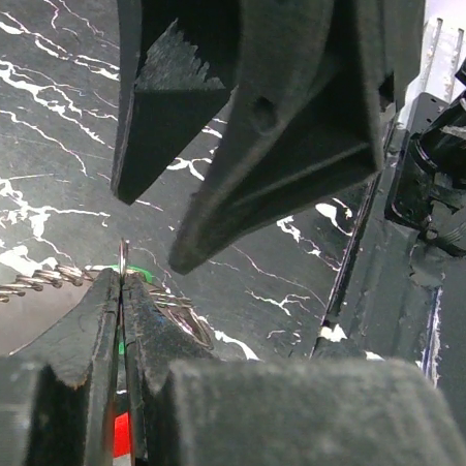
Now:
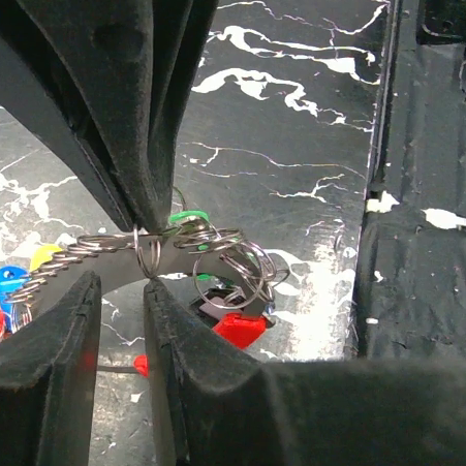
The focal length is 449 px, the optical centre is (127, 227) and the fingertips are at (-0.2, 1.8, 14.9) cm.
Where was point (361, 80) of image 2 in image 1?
[338, 227]
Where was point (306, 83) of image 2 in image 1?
[296, 212]
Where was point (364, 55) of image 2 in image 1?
[344, 209]
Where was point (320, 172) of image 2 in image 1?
[291, 288]
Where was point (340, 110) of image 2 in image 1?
[317, 244]
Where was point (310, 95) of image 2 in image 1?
[296, 223]
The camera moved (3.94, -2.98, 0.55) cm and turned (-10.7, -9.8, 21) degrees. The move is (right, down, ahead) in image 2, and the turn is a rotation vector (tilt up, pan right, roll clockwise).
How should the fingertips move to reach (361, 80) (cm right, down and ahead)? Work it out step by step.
Match in image 1: (338, 227)
Lens distortion: small
With the camera's turn undone = (338, 227) rotated by (10.7, 9.8, -21) degrees = (416, 37)
Parallax in x = 416 − 361 = 55 px
Pixels from centre = 416 − 127 = 289 px
Depth = (focal length × move right − pixels from centre × move ahead) / parallax = (449 × 3.94 − 289 × 0.55) / 55 = (1769.06 − 158.95) / 55 = 1610.11 / 55 = 29.3 cm
Right of the camera ≈ 15.5 cm
Down from the camera ≈ -9.8 cm
Offset = (right, down, depth) − fingertips = (15.5, -9.8, 29.3) − (-0.2, 1.8, 14.9) = (15.7, -11.6, 14.4) cm
Would closing now pinch that exact spot? no
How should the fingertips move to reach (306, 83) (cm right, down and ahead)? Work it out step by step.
Match in image 1: (296, 212)
Lens distortion: small
With the camera's turn undone = (296, 212) rotated by (10.7, 9.8, -21) degrees = (362, 40)
Parallax in x = 362 − 306 = 56 px
Pixels from centre = 362 − 127 = 235 px
Depth = (focal length × move right − pixels from centre × move ahead) / parallax = (449 × 3.94 − 235 × 0.55) / 56 = (1769.06 − 129.25) / 56 = 1639.81 / 56 = 29.3 cm
Right of the camera ≈ 11.8 cm
Down from the camera ≈ -9.5 cm
Offset = (right, down, depth) − fingertips = (11.8, -9.5, 29.3) − (-0.2, 1.8, 14.9) = (12.0, -11.3, 14.4) cm
Would closing now pinch that exact spot? no
